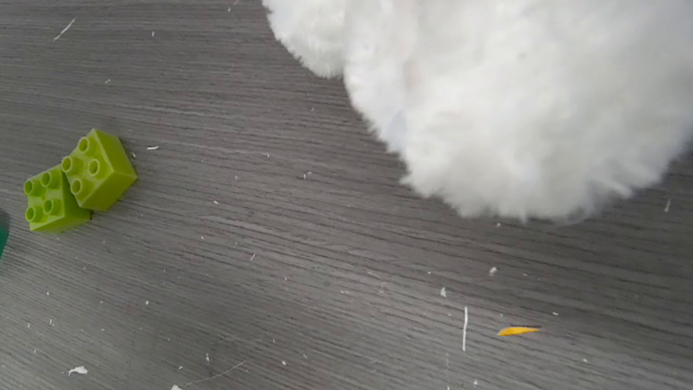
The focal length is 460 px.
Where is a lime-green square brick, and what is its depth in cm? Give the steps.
Location: (99, 171)
Edge pixels: (73, 195), (122, 146)
Apparent size = √((122 - 73)² + (195 - 146)²) = 69 px
Actual size ≈ 3.9 cm
Distance from the camera = focal length × actual size / apparent size = 460 × 3.9 / 69 = 26.0 cm
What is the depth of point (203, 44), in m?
0.267
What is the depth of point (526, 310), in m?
0.181
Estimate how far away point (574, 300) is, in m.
0.175
